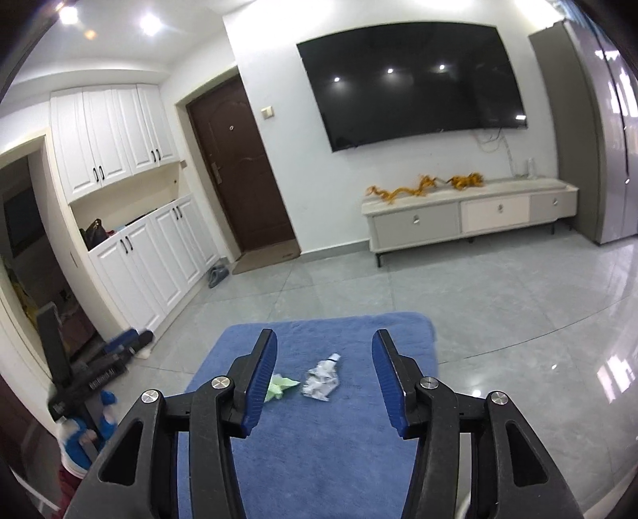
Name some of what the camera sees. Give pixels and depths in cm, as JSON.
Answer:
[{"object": "silver wrapper", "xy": [321, 379], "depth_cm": 43.2}, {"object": "blue rug", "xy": [319, 459], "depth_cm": 31.4}]

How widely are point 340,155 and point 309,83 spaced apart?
0.59 meters

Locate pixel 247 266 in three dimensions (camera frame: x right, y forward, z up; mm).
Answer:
(-790, 2438, 55)

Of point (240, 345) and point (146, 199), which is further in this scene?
point (146, 199)

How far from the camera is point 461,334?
3.173 ft

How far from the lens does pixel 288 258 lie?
2268mm

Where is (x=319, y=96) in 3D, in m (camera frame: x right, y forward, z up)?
(-0.028, 1.324, 1.155)

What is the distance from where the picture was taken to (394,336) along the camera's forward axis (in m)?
0.50

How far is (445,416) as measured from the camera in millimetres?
62

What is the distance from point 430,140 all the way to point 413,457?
1.76 m

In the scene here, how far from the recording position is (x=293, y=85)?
135.9cm

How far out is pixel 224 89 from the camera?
1887 millimetres

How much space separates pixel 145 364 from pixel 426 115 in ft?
8.78

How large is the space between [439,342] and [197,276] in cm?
224.3

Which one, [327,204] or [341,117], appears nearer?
[341,117]

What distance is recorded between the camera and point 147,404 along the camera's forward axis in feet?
0.20

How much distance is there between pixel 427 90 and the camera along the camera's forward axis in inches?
46.75

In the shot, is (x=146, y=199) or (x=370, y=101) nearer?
(x=370, y=101)
